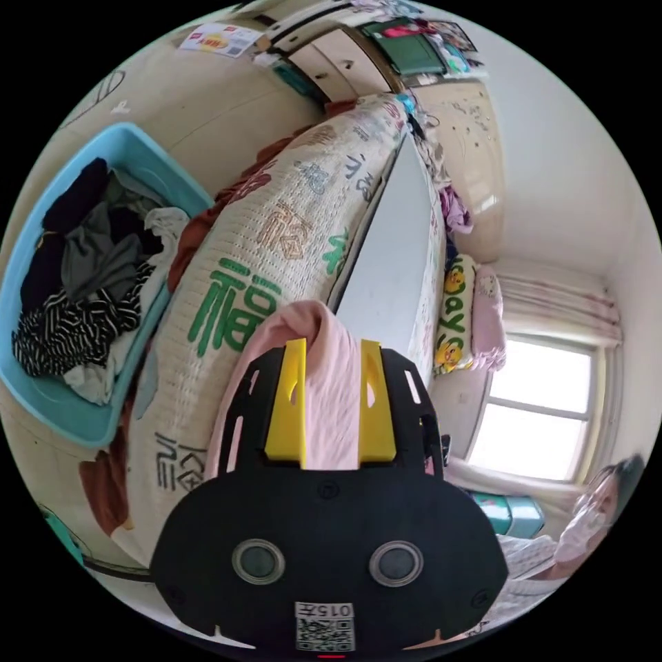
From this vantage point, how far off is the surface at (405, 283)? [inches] approximately 22.6 inches
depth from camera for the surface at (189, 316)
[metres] approximately 0.173 metres
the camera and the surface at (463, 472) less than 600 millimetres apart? no
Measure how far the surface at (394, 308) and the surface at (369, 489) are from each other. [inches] approximately 20.0 inches
